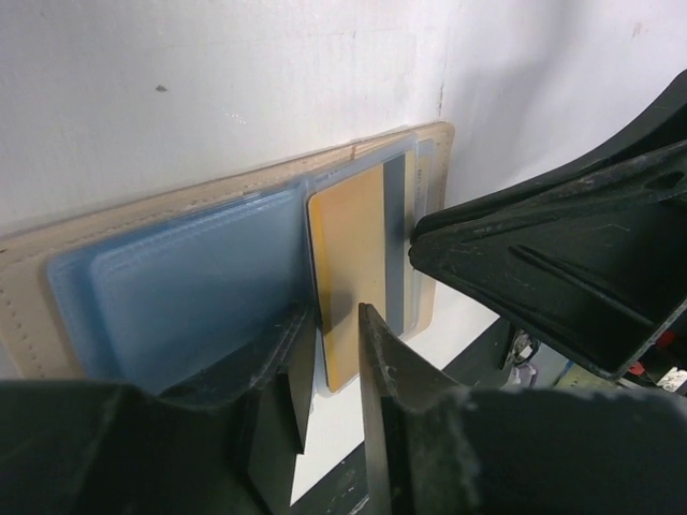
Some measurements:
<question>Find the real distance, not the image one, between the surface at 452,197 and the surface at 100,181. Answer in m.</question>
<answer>0.151 m</answer>
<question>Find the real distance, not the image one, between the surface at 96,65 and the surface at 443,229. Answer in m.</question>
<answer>0.112 m</answer>
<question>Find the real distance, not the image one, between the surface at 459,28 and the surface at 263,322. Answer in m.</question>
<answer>0.124 m</answer>
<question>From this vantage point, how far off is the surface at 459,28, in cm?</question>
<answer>14.9 cm</answer>
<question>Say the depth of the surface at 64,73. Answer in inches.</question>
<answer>3.0 in</answer>
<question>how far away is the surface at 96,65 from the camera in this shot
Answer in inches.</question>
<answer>3.1 in</answer>
